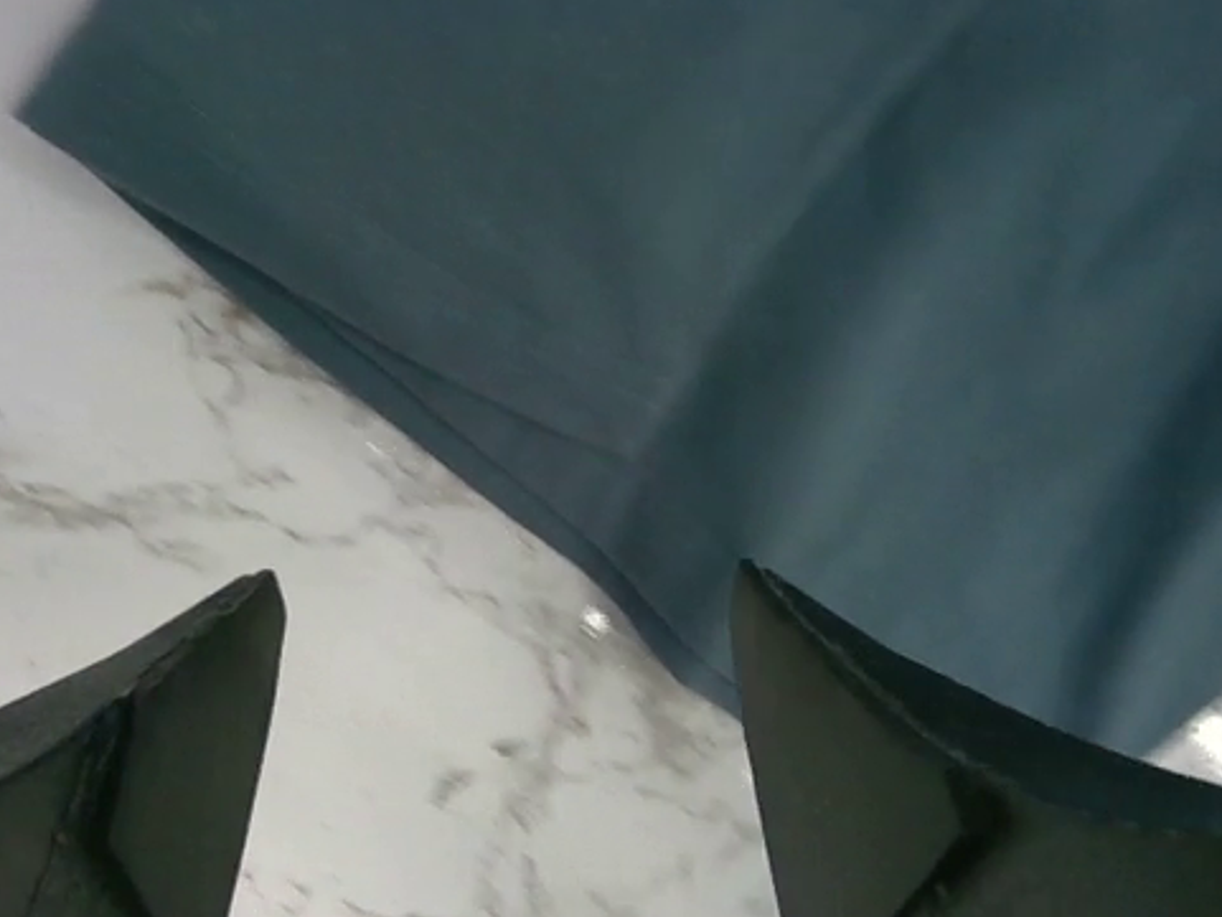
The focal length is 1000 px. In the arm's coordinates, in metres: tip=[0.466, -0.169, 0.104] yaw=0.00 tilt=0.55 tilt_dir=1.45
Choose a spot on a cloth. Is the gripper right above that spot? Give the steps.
Cloth: at (821, 219)
Where the gripper would land: (476, 422)
Gap right in the picture ≈ 0.078 m
Gap up in the picture ≈ 0.045 m
Picture right, in the arm's axes = (cos(yaw), sin(yaw)) = (cos(0.00), sin(0.00)) = (1.000, 0.000)
Picture up, in the arm's axes = (-sin(yaw), cos(yaw)) = (0.000, 1.000)
Move = gap right × picture right + gap up × picture up = 0.078 × (1.000, 0.000) + 0.045 × (0.000, 1.000) = (0.078, 0.045) m
New position = tip + move = (0.466, -0.169) + (0.078, 0.045) = (0.544, -0.124) m
Length of the move = √(0.078² + 0.045²) = 0.090 m
Lined up (within 0.02 m)? 0.090 ≥ 0.02, so no
